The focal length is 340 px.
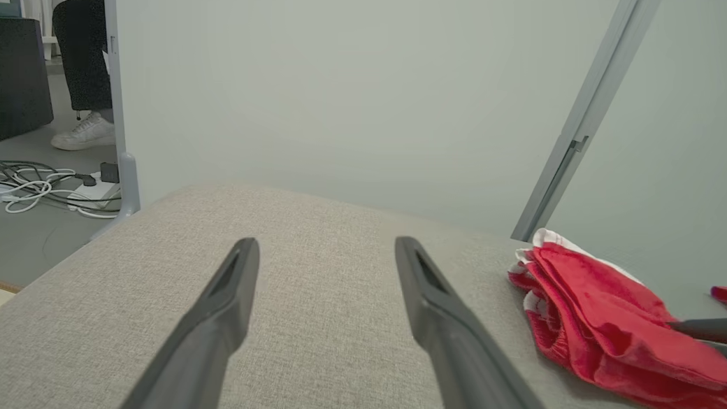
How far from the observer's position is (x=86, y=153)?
1.364 meters

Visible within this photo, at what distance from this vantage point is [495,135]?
2.445 ft

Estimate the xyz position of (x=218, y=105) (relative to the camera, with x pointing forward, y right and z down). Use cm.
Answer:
(75.9, -32.5, -22.2)

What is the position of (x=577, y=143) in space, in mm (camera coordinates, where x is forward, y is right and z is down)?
(750, 443, -125)

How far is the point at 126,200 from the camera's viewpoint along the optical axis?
34.00 inches

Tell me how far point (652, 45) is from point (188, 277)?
0.859 meters

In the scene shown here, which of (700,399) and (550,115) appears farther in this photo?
(550,115)

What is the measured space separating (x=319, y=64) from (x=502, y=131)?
0.400 m

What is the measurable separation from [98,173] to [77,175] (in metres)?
0.091

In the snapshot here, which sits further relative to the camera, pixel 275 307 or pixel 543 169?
pixel 543 169

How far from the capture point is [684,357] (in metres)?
0.241

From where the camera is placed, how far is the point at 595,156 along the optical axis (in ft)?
2.478

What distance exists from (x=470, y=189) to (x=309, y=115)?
394 mm

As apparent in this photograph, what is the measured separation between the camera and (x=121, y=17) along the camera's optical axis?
694 mm

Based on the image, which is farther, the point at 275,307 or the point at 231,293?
the point at 275,307

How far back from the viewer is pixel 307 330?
0.257 m

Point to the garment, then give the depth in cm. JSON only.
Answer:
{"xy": [593, 320], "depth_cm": 26.1}

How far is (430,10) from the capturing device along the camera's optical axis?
26.11 inches
